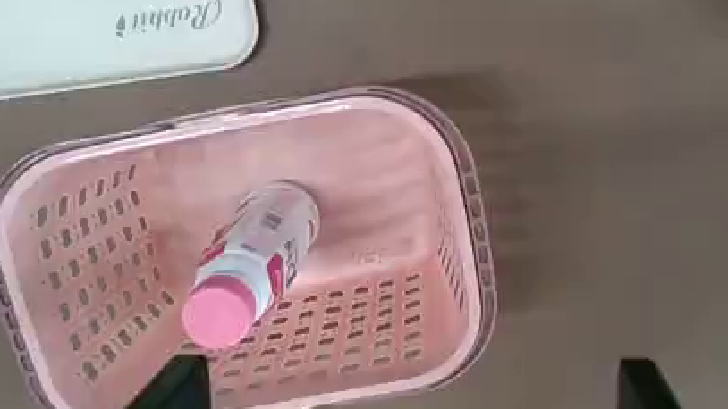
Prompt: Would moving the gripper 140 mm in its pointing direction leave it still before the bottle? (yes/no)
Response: Yes

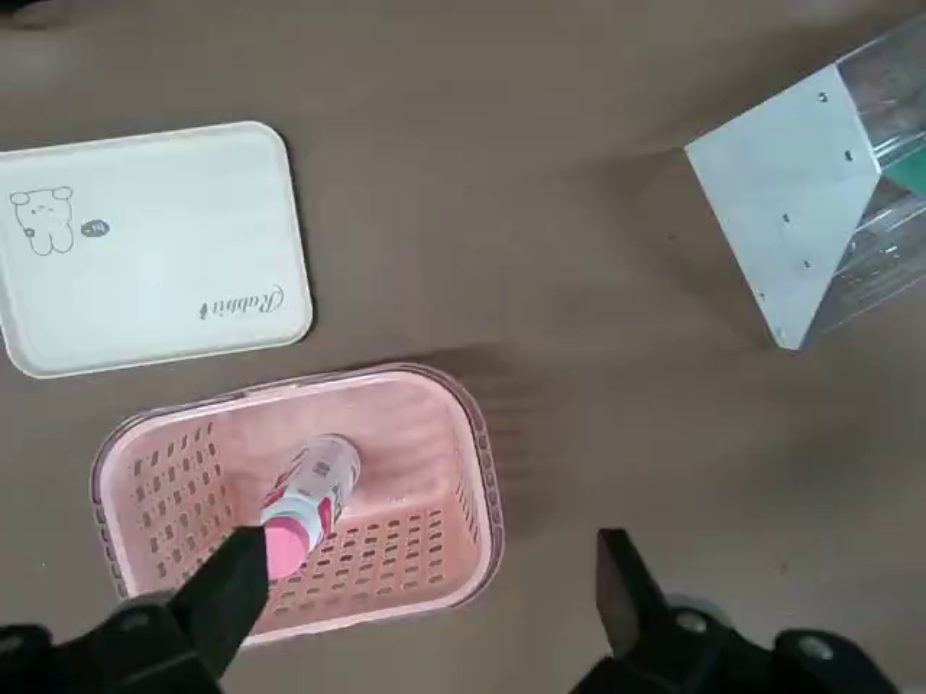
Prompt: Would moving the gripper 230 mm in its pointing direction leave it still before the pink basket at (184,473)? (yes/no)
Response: Yes

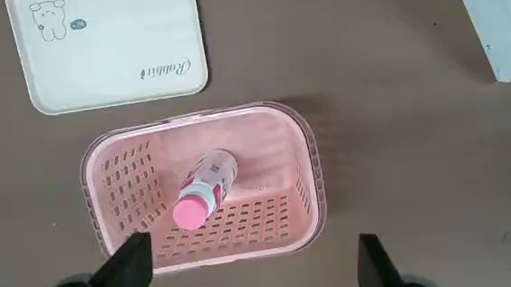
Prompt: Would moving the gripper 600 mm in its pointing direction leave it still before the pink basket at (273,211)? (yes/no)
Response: No

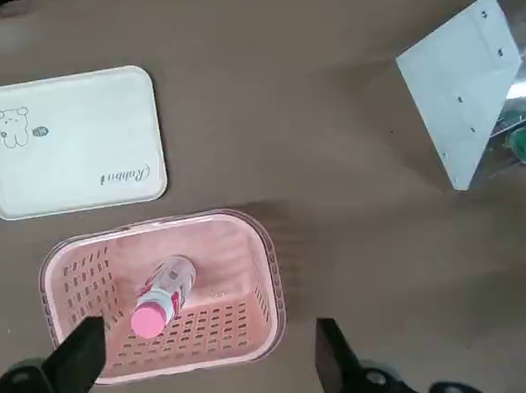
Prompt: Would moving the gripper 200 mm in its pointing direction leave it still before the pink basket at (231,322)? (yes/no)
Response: Yes

